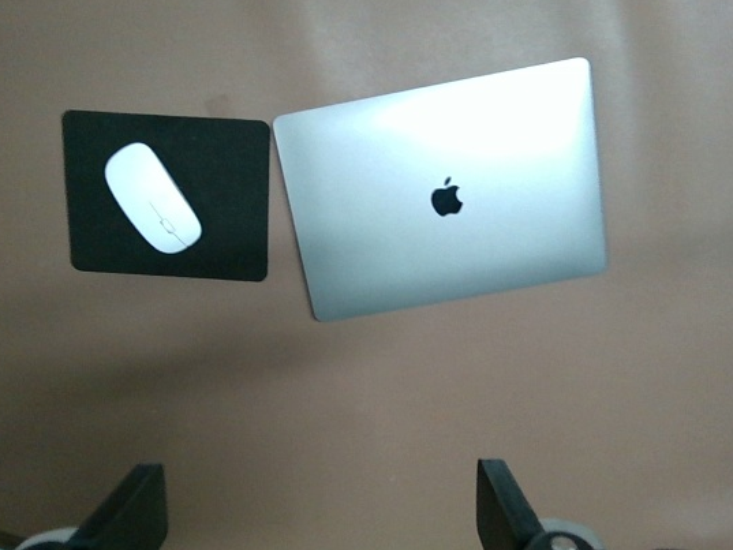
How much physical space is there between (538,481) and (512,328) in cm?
18.7

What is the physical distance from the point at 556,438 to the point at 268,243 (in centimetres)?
38.0

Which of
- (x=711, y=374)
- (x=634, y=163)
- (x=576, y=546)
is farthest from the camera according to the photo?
(x=711, y=374)

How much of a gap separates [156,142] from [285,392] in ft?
0.953

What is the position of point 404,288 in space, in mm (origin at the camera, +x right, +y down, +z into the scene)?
(39, 14, 543)

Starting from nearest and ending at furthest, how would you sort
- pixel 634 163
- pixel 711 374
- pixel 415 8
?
pixel 415 8
pixel 634 163
pixel 711 374

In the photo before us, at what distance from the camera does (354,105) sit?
1.643 feet

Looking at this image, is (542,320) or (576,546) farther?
(542,320)

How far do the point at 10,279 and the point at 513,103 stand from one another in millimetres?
543

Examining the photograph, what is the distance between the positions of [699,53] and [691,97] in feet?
0.128

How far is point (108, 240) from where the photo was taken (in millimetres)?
537

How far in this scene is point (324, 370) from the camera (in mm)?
570

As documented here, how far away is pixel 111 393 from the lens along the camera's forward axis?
577 mm

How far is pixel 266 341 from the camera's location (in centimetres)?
56.2

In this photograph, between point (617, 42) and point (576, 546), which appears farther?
point (617, 42)

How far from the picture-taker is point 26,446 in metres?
0.593

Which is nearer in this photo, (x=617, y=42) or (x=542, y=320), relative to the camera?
(x=617, y=42)

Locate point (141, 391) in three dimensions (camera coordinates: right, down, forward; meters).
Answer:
(-0.248, 0.128, 0.576)

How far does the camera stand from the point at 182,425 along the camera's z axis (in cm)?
58.5

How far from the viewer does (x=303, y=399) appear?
578mm

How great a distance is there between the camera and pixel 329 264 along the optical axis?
21.16 inches

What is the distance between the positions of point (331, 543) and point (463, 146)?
0.474m

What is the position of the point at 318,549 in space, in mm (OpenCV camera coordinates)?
(-57, 324, 622)
